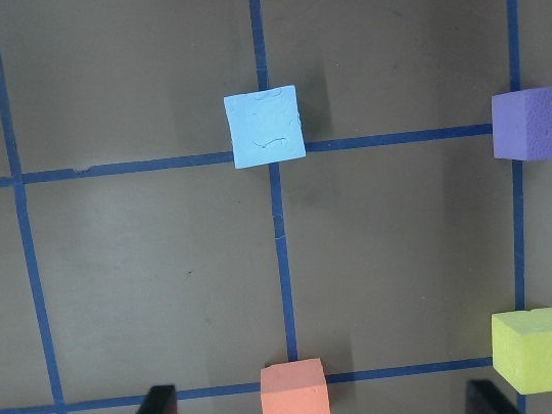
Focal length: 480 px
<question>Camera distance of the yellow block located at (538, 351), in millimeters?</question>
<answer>424 millimeters</answer>
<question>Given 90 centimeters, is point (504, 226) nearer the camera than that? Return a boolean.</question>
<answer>true</answer>
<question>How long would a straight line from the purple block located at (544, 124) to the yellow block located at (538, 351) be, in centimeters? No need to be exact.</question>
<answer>20 centimeters</answer>
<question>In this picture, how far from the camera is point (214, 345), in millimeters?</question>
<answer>481 millimeters</answer>
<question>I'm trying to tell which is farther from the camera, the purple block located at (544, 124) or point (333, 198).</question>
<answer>point (333, 198)</answer>
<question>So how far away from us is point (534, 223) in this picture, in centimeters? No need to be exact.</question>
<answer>47 centimeters</answer>
